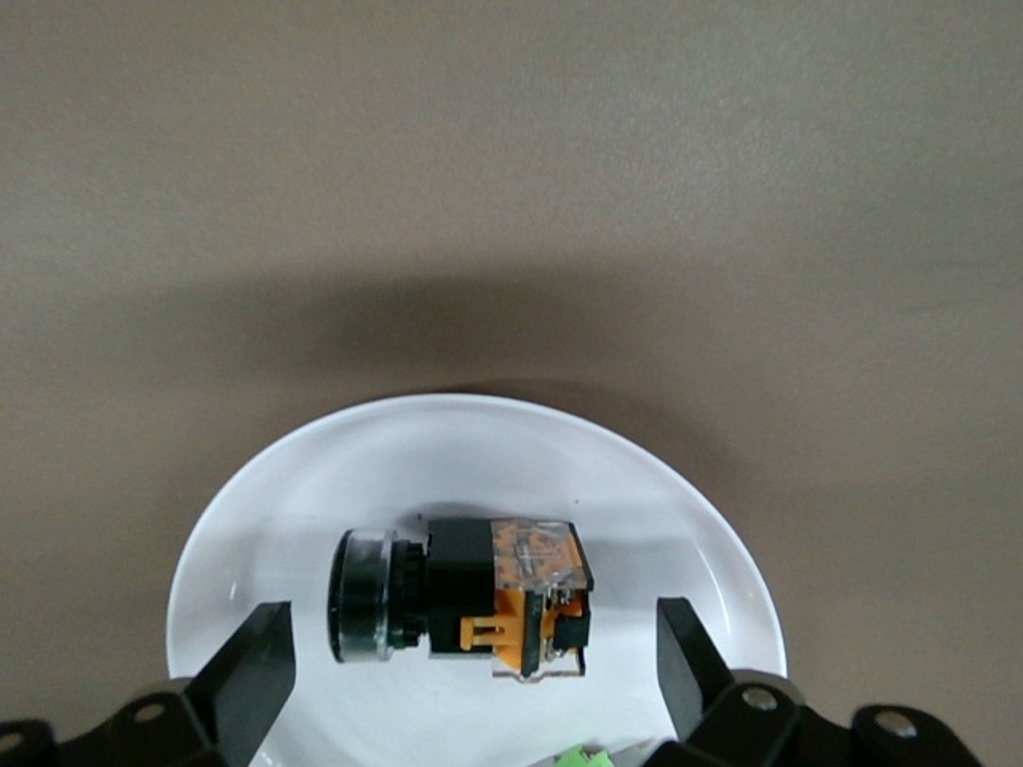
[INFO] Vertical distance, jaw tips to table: 2.9 cm.
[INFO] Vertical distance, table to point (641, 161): 0.0 cm.
